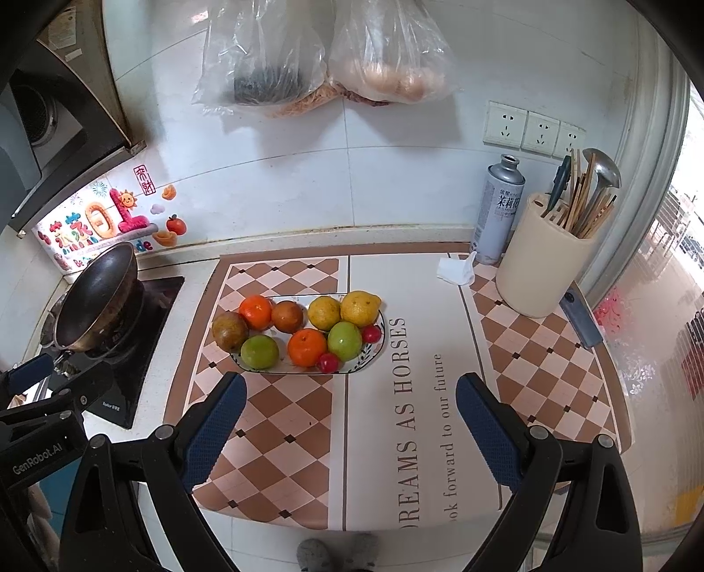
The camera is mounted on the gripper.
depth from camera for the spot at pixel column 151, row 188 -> 0.473 metres.
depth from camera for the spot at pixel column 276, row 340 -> 0.467 metres.
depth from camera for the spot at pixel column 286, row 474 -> 0.327 metres.
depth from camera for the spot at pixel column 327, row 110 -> 0.389 metres.
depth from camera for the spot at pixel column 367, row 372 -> 0.427 metres.
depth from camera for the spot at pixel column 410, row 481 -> 0.311 metres.
